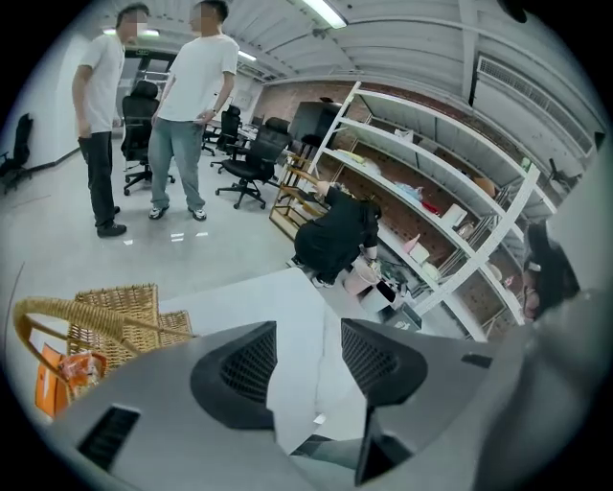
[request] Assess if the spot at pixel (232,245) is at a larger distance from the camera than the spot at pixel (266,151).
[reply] Nope
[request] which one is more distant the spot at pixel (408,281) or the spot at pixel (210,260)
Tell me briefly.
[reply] I'd go with the spot at pixel (408,281).
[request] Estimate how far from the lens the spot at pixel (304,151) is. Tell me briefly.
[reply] Maybe 2.16 m.
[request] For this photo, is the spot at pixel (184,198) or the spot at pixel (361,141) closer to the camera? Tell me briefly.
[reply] The spot at pixel (184,198) is closer.
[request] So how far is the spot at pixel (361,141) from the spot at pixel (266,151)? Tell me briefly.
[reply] My estimate is 1.35 m.
